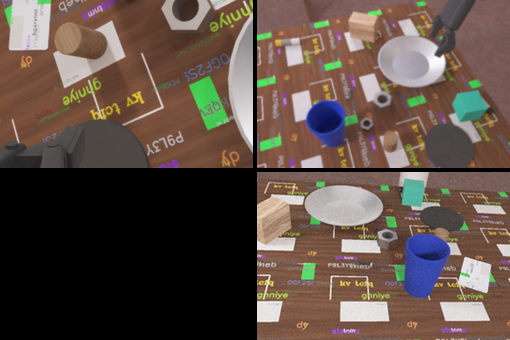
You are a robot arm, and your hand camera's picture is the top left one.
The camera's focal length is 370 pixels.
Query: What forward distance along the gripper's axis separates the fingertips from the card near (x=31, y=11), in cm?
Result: 25.8 centimetres
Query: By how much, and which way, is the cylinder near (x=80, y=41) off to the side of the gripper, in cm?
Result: left: 7.6 centimetres
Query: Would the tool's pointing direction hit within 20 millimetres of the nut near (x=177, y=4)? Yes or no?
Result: no
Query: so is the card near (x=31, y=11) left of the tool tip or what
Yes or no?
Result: yes
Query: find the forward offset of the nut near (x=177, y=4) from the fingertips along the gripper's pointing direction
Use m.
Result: 0.182 metres
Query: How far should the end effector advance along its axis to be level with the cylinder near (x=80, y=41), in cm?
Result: 16.9 centimetres
